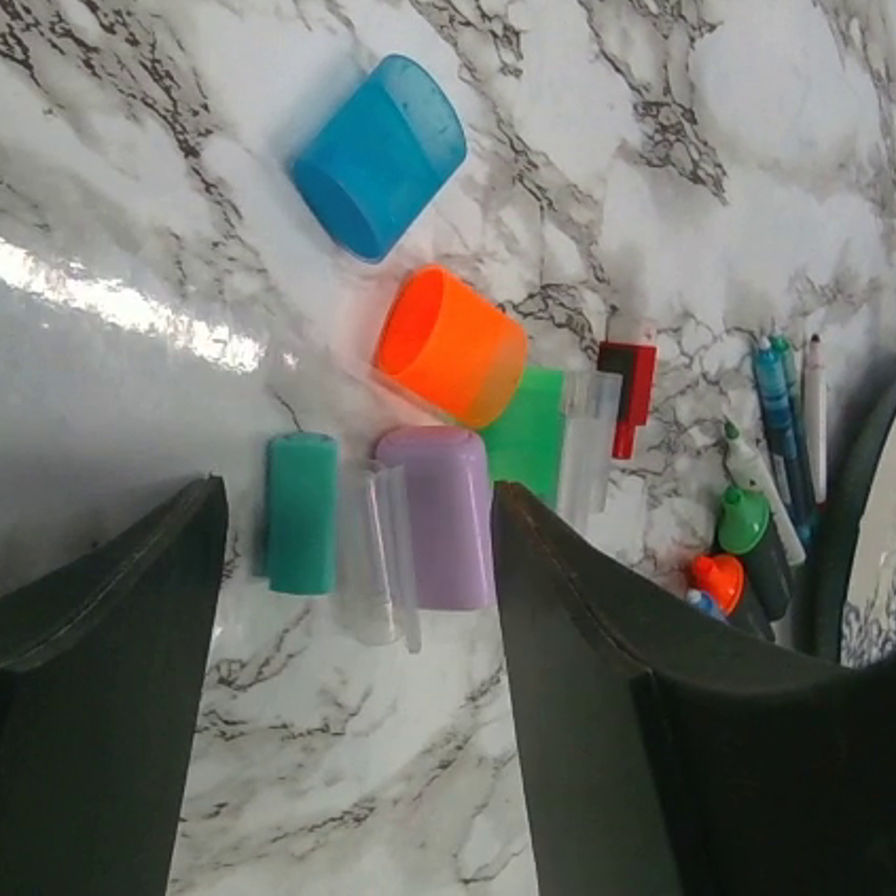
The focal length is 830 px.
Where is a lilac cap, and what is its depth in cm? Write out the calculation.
Position in the image: (441, 460)
Endpoints: (425, 426), (456, 608)
Span in pixels = sqrt((456 - 425)**2 + (608 - 426)**2) = 185 px
Actual span ~ 4.0 cm
Depth = focal length * actual span / span in pixels = 830 * 4.0 / 185 = 17.9 cm
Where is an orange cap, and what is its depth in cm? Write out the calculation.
Position in the image: (452, 346)
Endpoints: (423, 397), (482, 299)
Span in pixels = sqrt((482 - 423)**2 + (397 - 299)**2) = 114 px
Actual span ~ 2.5 cm
Depth = focal length * actual span / span in pixels = 830 * 2.5 / 114 = 18.2 cm
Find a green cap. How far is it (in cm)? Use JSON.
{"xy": [522, 441], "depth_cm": 19.7}
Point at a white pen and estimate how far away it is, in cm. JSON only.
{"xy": [814, 375], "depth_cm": 35.9}
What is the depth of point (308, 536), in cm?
15.9
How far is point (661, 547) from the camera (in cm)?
28.9
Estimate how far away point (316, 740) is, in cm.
18.2
